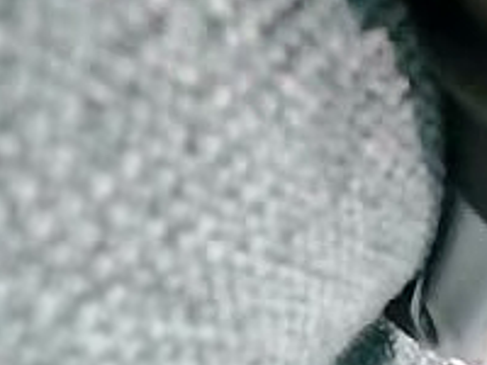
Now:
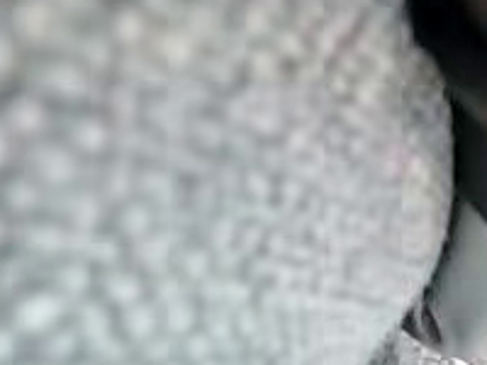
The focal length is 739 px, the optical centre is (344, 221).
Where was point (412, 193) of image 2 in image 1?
moved
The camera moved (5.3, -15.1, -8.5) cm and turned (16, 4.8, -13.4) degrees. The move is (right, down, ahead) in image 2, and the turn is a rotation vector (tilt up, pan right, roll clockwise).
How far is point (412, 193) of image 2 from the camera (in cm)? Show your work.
Match in image 1: it moved, so can't triangulate
Depth by eye ≈ 6.8 cm
